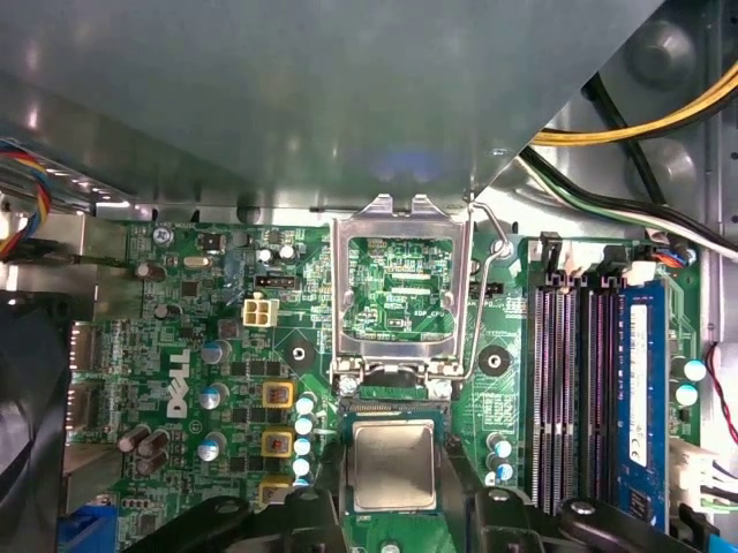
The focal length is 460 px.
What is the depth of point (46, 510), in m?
0.123
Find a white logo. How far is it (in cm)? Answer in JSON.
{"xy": [178, 388], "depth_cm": 17.7}
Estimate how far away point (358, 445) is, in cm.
16.8
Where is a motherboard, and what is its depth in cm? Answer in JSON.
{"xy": [211, 388], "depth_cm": 17.3}
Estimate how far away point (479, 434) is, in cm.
17.5
